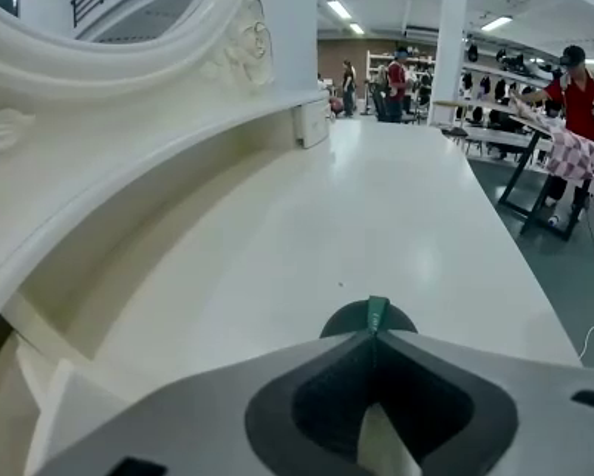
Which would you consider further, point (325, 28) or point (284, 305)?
point (325, 28)

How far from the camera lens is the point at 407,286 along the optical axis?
0.136m

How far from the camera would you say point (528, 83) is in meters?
1.249

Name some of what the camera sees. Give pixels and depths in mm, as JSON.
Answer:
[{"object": "green disc", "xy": [339, 324], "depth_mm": 134}, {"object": "table", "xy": [380, 206], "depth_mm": 215}]

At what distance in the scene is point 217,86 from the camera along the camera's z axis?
316 mm

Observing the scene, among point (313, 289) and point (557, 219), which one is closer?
point (313, 289)

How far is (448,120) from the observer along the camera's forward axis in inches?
70.83

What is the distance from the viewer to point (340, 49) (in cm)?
337.4

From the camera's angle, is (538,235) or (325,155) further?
(538,235)

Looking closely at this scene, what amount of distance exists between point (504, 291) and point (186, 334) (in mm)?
215

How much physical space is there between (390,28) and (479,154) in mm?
2891

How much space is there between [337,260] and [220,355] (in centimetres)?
10.0

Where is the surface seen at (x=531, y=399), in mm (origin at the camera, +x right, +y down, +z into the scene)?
(50, 41, 27)

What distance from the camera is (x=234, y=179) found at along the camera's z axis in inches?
12.29

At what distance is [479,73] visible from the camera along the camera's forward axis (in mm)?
1617

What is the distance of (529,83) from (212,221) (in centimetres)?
326.4

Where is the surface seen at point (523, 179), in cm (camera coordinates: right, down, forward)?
(242.4, -63.3, 154.9)

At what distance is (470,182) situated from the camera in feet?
0.760
